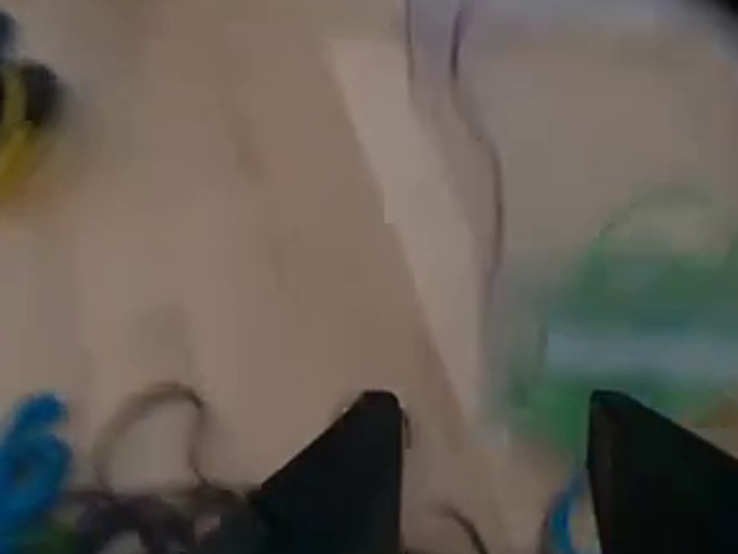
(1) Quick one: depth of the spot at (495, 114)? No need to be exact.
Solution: 35 cm
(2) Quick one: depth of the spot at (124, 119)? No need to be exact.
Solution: 40 cm
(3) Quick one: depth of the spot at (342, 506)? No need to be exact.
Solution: 7 cm
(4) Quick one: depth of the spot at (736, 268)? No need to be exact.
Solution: 28 cm
